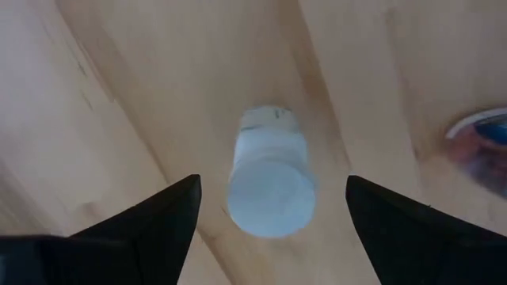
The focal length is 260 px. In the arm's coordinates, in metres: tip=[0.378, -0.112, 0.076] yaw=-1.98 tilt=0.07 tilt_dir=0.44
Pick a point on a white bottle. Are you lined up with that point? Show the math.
White bottle: pixel (271, 178)
Going straight down, the gripper lands at: (278, 189)
Error right in the picture ≈ -0.003 m
Error up in the picture ≈ 0.005 m
Picture right, in the arm's axes = (cos(yaw), sin(yaw)) = (cos(-1.98), sin(-1.98)) = (-0.398, -0.917)
Picture up, in the arm's axes = (-sin(yaw), cos(yaw)) = (0.917, -0.398)
Move = error right * picture right + error up * picture up = -0.003 * (-0.398, -0.917) + 0.005 * (0.917, -0.398) = (0.006, 0.001) m
New position = tip + move = (0.378, -0.112) + (0.006, 0.001) = (0.384, -0.111) m
Length of the move = sqrt(0.006^2 + 0.001^2) = 0.006 m
Lined up (within 0.02 m)? 0.006 < 0.02, so yes
